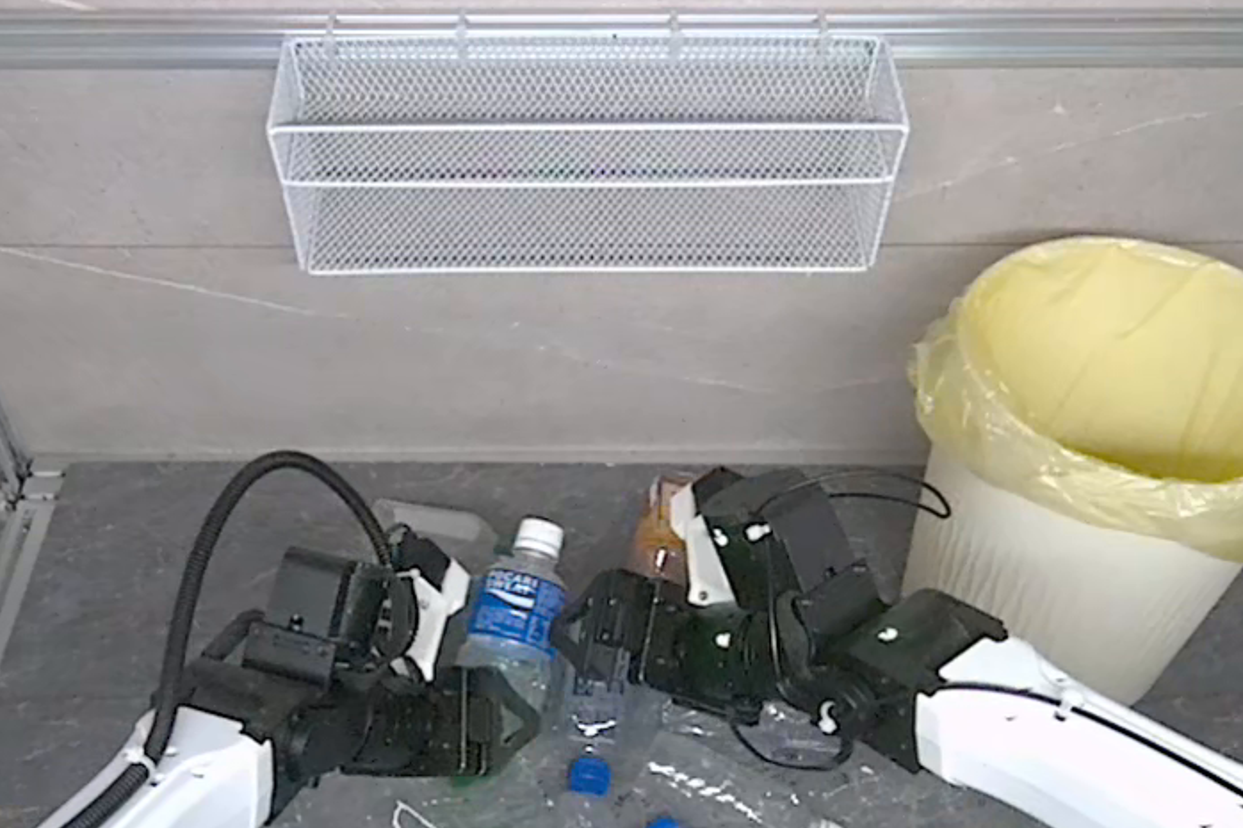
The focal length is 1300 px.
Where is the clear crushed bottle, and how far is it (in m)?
(738, 802), 0.947 m
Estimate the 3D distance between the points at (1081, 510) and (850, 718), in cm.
30.6
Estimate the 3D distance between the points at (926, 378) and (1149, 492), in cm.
16.2
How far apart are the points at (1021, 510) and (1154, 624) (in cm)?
15.5
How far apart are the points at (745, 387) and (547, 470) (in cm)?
20.2
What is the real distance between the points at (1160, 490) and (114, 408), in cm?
91.3
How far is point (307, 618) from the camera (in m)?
0.693
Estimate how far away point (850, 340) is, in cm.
115.6
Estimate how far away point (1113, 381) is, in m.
1.045
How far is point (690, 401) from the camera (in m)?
1.208
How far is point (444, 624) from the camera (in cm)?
80.8
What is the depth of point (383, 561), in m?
0.723
